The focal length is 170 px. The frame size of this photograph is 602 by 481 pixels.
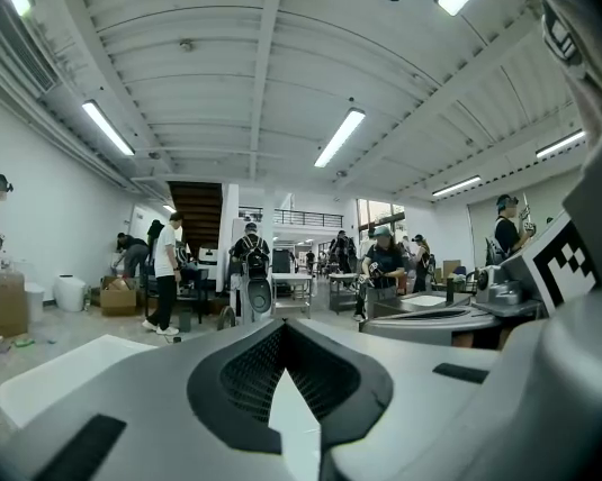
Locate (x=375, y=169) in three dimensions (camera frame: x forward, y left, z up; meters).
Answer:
(3.217, -1.548, 1.459)

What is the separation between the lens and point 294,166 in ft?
10.52

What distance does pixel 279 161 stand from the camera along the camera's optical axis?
2.99 meters

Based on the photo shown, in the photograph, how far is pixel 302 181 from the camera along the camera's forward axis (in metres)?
3.60

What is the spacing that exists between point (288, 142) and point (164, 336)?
3289mm

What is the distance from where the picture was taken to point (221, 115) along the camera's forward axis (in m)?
1.77

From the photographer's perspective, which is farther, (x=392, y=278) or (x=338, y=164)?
(x=338, y=164)

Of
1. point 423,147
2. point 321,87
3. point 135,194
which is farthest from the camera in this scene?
point 135,194

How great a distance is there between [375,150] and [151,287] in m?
4.60

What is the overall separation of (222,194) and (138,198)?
101.72 inches

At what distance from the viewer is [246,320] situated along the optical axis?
2193mm

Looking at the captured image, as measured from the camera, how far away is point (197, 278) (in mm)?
2445

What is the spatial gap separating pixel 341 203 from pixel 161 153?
508.2 centimetres

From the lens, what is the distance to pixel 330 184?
150.25 inches

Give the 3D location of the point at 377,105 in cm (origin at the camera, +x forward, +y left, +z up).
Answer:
(165.5, -96.6, 164.4)

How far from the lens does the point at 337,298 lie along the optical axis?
3449 millimetres

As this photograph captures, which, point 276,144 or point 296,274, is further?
point 296,274

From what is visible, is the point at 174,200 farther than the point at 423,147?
Yes

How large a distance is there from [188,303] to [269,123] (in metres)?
3.20

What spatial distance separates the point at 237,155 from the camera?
2735 millimetres

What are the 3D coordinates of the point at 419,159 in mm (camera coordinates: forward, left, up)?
(2716, -2276, 1524)

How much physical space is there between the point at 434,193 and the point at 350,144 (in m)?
2.61

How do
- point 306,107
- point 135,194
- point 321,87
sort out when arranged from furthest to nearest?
point 135,194
point 306,107
point 321,87
